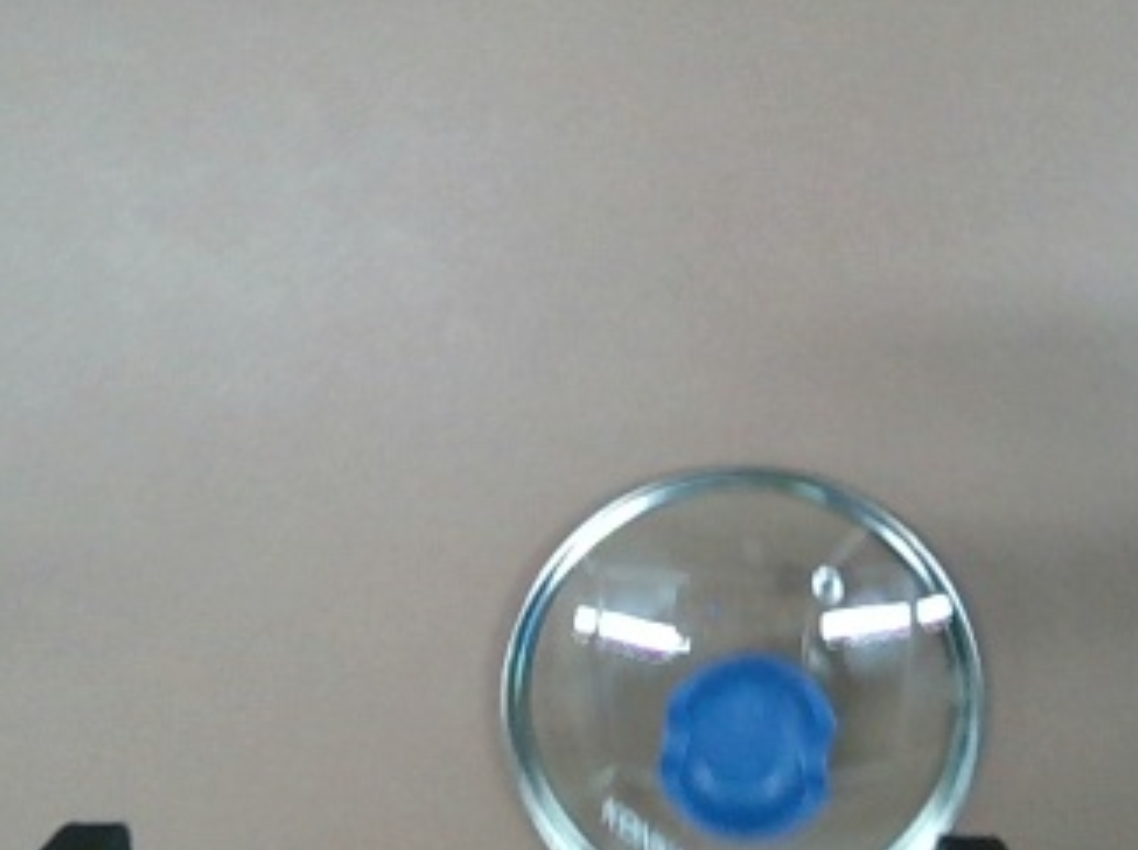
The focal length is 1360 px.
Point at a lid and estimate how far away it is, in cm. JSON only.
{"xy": [744, 704], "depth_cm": 43.9}
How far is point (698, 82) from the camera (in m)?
0.479
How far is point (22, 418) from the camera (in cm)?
49.4
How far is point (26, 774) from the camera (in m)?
0.502
